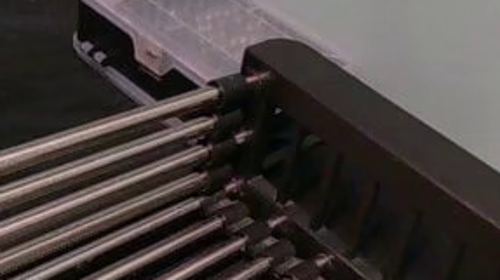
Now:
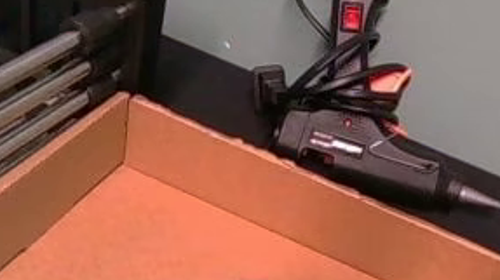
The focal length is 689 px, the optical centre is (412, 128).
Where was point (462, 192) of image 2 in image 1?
out of view
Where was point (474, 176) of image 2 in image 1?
out of view
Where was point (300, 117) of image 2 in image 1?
out of view
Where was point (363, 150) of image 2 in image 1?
out of view
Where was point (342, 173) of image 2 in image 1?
out of view
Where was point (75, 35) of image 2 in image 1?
out of view
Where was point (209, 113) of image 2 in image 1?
out of view
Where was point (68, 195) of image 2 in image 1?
out of view
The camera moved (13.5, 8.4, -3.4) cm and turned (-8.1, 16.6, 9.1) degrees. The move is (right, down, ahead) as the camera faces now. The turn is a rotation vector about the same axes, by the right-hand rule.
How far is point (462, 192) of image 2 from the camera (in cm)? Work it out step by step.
In image 1: out of view, so can't triangulate
Depth ≈ 36.3 cm
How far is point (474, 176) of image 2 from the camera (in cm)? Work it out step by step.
In image 1: out of view, so can't triangulate
Depth ≈ 40.4 cm
